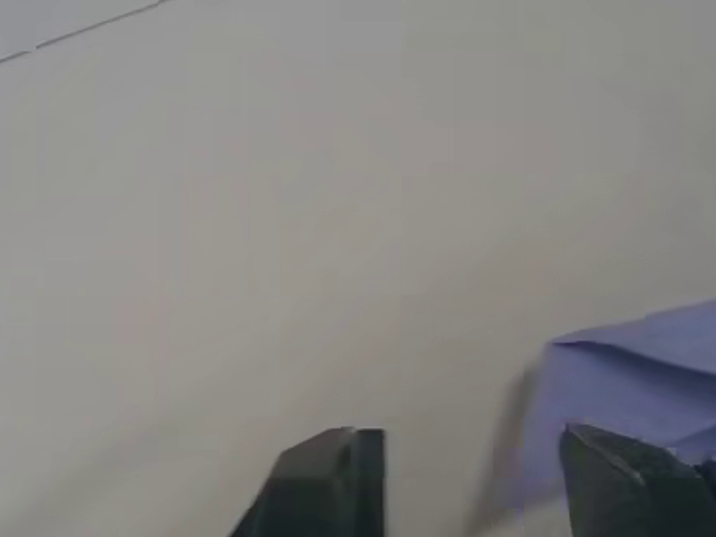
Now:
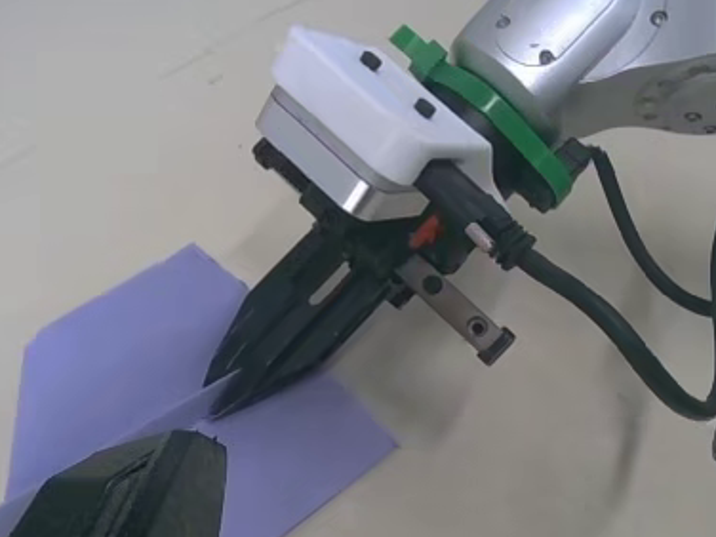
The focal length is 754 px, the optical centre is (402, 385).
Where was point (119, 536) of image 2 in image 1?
on the gripper
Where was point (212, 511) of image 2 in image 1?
on the gripper
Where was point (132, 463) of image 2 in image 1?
on the gripper
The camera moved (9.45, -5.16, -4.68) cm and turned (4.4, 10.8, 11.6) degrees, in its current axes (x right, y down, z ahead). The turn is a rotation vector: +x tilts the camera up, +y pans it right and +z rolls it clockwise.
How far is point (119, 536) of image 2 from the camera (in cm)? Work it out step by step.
Same point in image 1: it moves with the camera, so can't triangulate
Estimated depth ≈ 6.7 cm
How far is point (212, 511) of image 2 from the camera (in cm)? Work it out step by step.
Same point in image 1: it moves with the camera, so can't triangulate
Estimated depth ≈ 9.5 cm
